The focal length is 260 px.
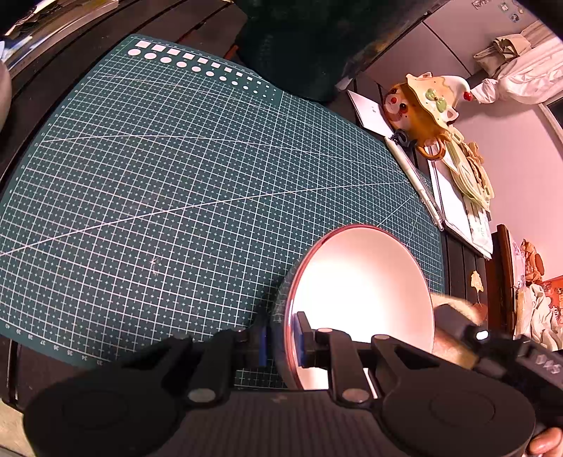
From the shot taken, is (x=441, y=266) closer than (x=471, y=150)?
Yes

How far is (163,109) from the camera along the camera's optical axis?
179 millimetres

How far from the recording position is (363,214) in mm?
252

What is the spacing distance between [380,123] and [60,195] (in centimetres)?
38.3

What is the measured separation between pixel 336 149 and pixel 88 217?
23.7 centimetres

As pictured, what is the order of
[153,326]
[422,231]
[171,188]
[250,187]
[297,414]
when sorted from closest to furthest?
1. [297,414]
2. [153,326]
3. [171,188]
4. [250,187]
5. [422,231]

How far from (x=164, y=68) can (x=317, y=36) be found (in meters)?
0.149

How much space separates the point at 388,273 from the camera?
178mm

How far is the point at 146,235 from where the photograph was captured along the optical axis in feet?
0.493

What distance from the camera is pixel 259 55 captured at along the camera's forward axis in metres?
0.228

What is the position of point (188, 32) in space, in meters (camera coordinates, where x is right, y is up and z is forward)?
(-0.107, 0.253, 0.222)

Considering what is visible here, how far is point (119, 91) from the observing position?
0.163m

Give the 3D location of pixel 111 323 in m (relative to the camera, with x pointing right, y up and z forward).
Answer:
(-0.095, -0.044, 0.125)

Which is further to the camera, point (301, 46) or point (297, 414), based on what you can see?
point (301, 46)

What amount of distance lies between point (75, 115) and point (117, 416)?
0.681 feet

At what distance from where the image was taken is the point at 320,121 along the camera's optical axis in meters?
0.267

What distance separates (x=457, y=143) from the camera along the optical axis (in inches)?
17.21

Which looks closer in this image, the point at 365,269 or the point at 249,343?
the point at 249,343

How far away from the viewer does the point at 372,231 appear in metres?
0.165

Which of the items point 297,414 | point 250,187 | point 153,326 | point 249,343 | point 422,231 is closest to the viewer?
point 297,414

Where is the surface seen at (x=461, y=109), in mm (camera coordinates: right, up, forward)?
(1065, 804, 1122)

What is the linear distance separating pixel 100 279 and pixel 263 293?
106 millimetres

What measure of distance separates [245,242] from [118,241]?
0.085 meters
